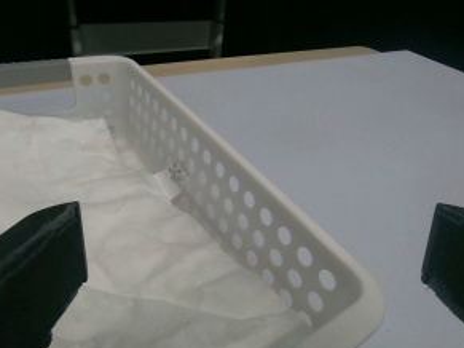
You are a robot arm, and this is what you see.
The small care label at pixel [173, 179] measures 19 millimetres across.
